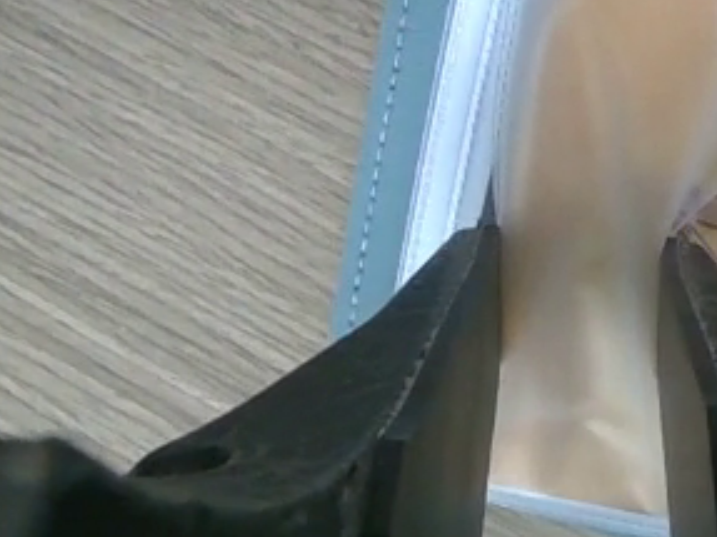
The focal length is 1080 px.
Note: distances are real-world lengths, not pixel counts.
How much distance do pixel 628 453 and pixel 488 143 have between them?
50 mm

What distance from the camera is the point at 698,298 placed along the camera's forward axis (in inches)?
4.43

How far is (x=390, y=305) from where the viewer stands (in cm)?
11.8

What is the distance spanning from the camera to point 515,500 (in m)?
0.174

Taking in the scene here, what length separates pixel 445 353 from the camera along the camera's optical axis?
10.3 centimetres

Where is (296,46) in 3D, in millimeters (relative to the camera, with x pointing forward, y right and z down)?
(171, -9, -35)

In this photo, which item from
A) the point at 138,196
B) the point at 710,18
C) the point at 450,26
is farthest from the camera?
the point at 138,196

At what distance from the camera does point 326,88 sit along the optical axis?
171 millimetres

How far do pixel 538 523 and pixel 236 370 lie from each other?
0.186 ft

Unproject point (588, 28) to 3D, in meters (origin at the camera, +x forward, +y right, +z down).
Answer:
(0.140, 0.030, -0.032)

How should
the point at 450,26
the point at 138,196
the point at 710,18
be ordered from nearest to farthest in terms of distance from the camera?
the point at 710,18, the point at 450,26, the point at 138,196

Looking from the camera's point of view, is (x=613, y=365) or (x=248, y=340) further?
(x=248, y=340)

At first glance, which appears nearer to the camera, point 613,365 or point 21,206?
point 613,365

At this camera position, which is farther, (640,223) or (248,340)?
(248,340)

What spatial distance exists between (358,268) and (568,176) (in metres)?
0.044

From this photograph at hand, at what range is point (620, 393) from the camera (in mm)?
153

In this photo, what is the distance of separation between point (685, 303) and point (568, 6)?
0.048 m

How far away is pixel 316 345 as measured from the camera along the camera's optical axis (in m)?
0.186

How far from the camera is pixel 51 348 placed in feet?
0.678

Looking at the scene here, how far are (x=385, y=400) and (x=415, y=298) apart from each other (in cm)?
3.0

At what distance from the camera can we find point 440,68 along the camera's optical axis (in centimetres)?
16.1

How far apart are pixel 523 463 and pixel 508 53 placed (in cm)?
6.0

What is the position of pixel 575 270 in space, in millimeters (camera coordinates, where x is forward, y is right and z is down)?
(150, 30, 1)
